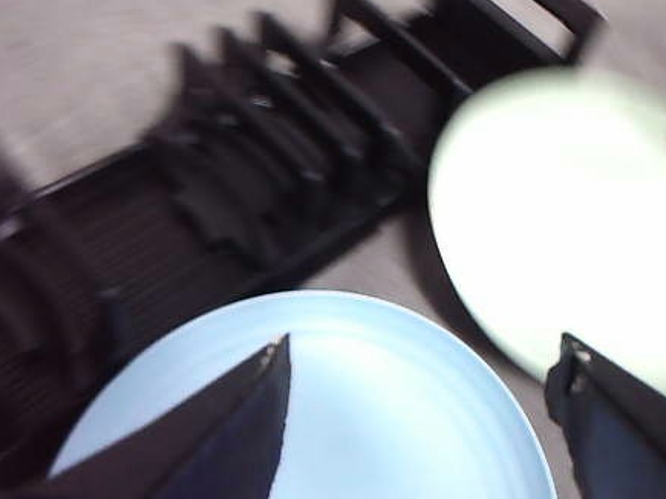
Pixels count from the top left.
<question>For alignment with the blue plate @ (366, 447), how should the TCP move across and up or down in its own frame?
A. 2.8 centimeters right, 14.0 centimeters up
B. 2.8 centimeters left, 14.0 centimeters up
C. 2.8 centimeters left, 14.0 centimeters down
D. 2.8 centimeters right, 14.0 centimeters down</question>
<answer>C.</answer>
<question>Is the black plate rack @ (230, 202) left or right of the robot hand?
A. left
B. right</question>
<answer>A.</answer>
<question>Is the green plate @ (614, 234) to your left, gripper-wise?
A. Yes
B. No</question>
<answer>B.</answer>
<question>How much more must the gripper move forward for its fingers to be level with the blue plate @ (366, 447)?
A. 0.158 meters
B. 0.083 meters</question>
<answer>A.</answer>
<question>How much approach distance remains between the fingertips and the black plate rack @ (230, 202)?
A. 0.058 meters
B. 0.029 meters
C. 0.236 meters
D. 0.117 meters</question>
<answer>C.</answer>
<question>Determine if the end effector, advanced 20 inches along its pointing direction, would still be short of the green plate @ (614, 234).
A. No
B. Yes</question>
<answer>A.</answer>
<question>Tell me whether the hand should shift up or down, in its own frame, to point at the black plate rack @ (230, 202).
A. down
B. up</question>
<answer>A.</answer>
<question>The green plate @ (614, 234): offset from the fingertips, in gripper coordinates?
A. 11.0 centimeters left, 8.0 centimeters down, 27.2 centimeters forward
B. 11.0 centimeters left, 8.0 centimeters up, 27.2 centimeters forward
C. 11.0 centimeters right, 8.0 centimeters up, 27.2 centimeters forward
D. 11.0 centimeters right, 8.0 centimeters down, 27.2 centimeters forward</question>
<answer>D.</answer>
